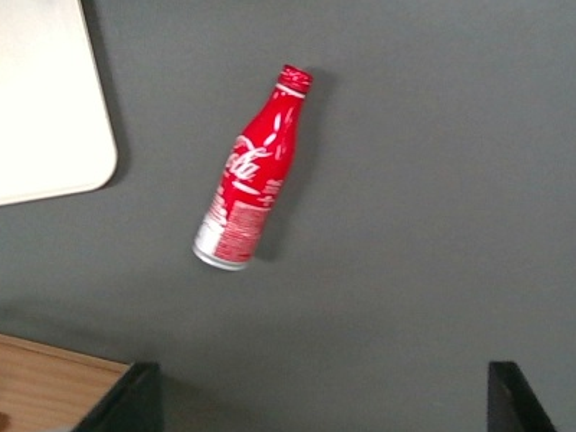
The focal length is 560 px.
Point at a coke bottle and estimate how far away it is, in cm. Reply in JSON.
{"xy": [258, 163], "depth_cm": 47.0}
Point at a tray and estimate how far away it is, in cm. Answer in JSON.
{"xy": [12, 130], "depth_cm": 52.4}
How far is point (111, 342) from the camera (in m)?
0.559
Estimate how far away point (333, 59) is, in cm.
50.4
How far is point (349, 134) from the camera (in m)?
0.515
